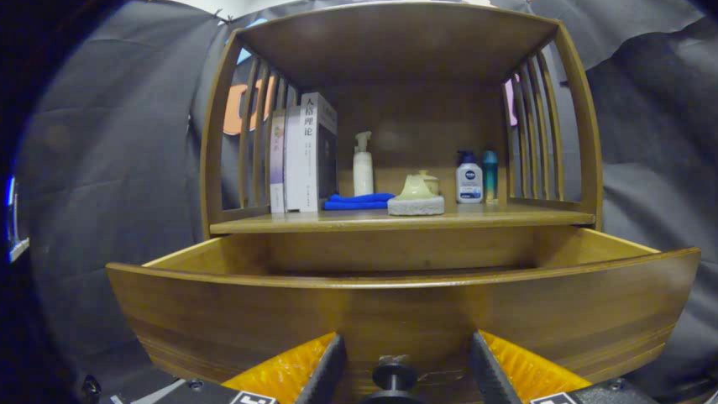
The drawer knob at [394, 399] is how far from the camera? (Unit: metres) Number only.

0.09

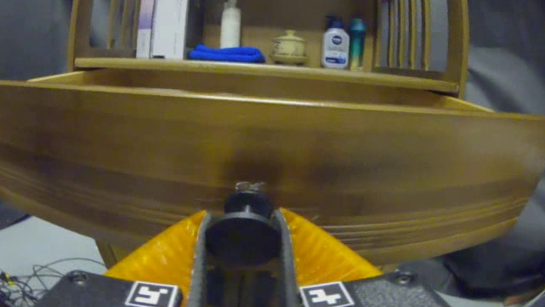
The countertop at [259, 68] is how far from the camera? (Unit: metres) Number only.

0.29

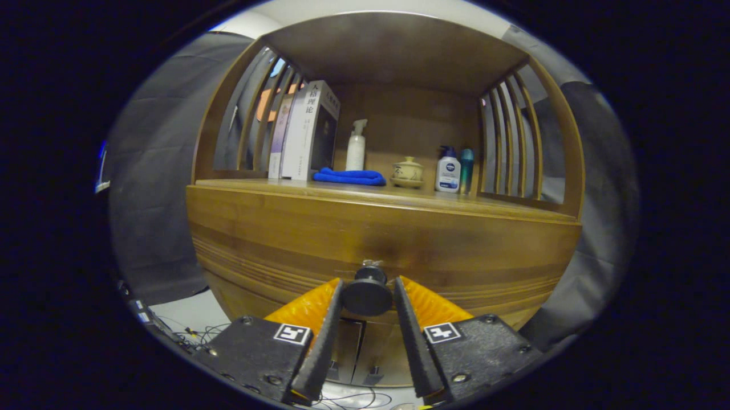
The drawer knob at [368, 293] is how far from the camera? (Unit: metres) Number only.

0.11

